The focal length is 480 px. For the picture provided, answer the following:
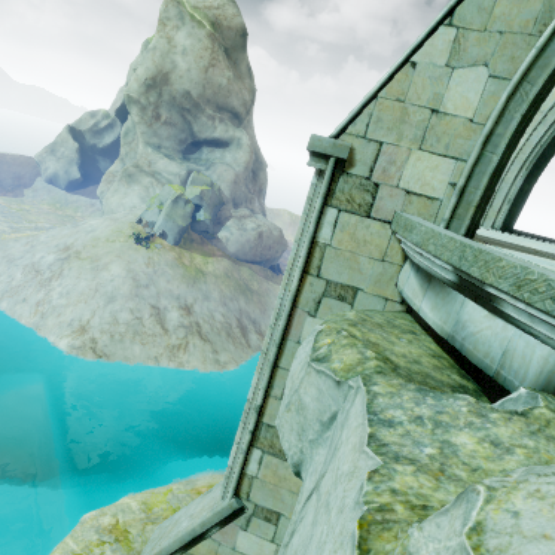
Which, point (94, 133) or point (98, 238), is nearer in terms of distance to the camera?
point (98, 238)

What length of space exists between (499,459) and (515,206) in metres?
9.56

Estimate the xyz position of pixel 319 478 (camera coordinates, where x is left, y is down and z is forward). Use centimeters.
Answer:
(-25, 128, 304)

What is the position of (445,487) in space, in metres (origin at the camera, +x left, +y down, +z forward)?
(-0.70, 0.90, 2.10)

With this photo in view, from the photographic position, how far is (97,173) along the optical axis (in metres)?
61.2

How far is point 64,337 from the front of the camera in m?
30.9

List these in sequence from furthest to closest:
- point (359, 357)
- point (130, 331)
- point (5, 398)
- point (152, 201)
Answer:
point (152, 201)
point (130, 331)
point (5, 398)
point (359, 357)

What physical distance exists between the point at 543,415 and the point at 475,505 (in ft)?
4.15

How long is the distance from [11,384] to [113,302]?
8505mm

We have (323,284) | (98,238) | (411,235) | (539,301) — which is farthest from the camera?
(98,238)

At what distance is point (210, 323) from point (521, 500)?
35.4m

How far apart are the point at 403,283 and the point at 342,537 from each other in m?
3.57

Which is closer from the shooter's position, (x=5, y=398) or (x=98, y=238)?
(x=5, y=398)

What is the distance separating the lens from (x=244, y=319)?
3985 centimetres

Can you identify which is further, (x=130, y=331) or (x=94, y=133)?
(x=94, y=133)

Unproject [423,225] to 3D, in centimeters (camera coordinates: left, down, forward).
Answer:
(-124, -45, 431)

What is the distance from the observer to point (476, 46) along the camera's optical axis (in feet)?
16.4

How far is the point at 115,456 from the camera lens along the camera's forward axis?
86.9ft

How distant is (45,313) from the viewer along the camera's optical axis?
105 ft

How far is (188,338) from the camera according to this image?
112 ft

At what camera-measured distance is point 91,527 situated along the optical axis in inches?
688

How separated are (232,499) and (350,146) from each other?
189 inches

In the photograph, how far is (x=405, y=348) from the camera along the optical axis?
391 cm
